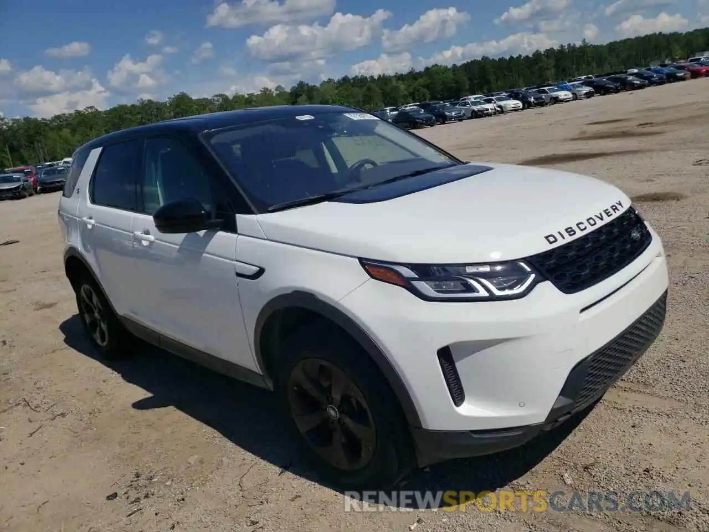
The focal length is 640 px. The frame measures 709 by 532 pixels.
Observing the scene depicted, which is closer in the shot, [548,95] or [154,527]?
[154,527]

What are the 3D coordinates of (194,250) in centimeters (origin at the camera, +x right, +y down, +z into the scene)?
(-94, -9, 371)

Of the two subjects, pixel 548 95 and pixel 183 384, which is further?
pixel 548 95

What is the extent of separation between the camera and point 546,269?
2686 mm

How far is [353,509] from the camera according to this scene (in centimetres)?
310

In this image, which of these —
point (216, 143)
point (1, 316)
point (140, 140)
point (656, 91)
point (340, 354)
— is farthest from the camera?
point (656, 91)

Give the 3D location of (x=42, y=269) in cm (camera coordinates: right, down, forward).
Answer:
(-505, 5, 1030)

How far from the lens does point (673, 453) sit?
311 centimetres

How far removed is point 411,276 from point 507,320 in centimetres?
43

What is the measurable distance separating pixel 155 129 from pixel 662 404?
362 centimetres

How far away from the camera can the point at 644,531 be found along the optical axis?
2650mm

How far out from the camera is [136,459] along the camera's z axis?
12.9 ft

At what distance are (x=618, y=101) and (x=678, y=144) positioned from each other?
27.7 m

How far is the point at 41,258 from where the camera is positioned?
11367 millimetres

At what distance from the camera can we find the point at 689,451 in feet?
10.2

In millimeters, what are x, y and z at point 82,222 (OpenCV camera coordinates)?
(-2233, -357, 5211)

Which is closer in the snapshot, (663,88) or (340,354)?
(340,354)

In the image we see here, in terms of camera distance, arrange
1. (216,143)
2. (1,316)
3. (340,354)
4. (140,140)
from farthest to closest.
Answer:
(1,316)
(140,140)
(216,143)
(340,354)

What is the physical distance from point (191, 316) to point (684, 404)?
9.46ft

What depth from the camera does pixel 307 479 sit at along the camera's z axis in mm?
3406

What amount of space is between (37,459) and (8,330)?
3540 mm

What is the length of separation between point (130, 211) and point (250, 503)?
2.28m

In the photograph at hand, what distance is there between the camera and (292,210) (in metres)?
3.38
